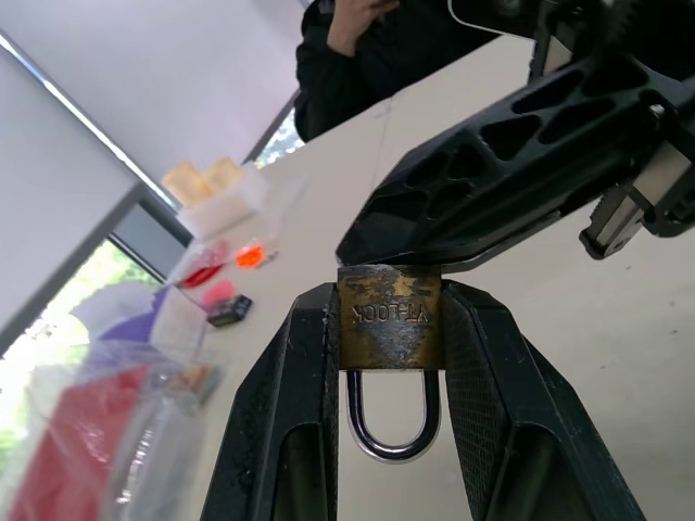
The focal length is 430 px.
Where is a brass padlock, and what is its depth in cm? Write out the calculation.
Pixel: (389, 303)
Edges: (389, 265), (392, 369)
Apparent span = sqrt((392 - 389)^2 + (369 - 265)^2) = 104 px
True span: about 2.2 cm
Distance from the camera = focal length * true span / apparent span = 430 * 2.2 / 104 = 9.1 cm
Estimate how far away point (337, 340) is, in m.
0.087
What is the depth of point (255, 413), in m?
0.062
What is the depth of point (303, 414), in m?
0.058
